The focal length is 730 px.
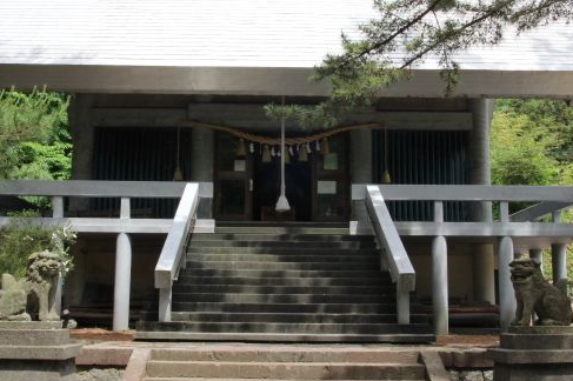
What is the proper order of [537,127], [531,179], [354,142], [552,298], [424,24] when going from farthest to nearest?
1. [537,127]
2. [531,179]
3. [354,142]
4. [424,24]
5. [552,298]

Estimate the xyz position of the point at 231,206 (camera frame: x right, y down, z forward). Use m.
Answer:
(-1.15, 0.33, 15.20)

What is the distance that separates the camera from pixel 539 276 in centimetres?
662

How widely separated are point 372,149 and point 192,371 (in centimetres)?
843

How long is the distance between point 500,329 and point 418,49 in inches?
246

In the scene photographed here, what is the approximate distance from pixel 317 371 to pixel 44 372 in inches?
102

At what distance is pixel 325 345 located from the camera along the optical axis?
355 inches

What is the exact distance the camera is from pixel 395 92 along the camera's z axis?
12791mm

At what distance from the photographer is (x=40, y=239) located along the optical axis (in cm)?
840

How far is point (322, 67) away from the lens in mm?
8068

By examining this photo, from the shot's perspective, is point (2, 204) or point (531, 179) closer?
point (2, 204)

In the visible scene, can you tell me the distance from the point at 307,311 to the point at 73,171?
22.2ft

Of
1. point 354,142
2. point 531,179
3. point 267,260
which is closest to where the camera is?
point 267,260

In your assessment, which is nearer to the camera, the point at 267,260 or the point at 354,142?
the point at 267,260

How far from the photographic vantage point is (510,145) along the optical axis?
2766cm

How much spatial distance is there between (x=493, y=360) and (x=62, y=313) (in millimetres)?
7620

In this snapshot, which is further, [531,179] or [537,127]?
[537,127]

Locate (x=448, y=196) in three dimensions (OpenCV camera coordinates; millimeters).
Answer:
(2625, 104, 11719)

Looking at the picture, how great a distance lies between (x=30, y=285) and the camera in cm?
687

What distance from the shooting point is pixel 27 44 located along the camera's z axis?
42.3ft

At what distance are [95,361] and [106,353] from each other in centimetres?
13

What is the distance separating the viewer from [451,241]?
548 inches

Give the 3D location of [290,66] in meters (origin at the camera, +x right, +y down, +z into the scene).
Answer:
(0.06, -2.14, 12.47)
